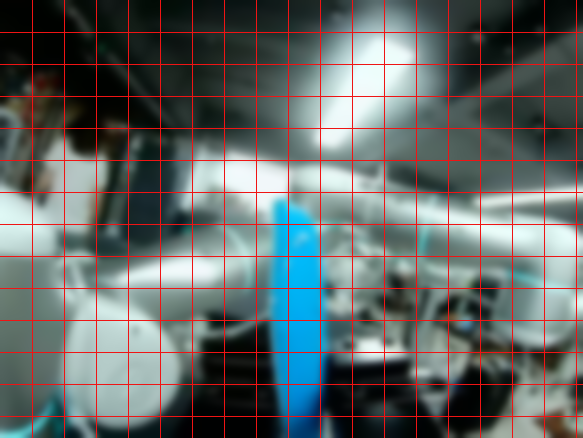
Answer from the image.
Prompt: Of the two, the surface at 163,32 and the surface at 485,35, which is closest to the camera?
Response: the surface at 485,35

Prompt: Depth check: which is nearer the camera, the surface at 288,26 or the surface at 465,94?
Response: the surface at 465,94

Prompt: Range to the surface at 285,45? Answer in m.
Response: approximately 2.26 m

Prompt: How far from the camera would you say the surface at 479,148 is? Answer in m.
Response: approximately 2.70 m

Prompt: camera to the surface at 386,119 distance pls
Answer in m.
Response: approximately 2.89 m

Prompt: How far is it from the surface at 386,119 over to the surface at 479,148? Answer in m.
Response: approximately 1.20 m

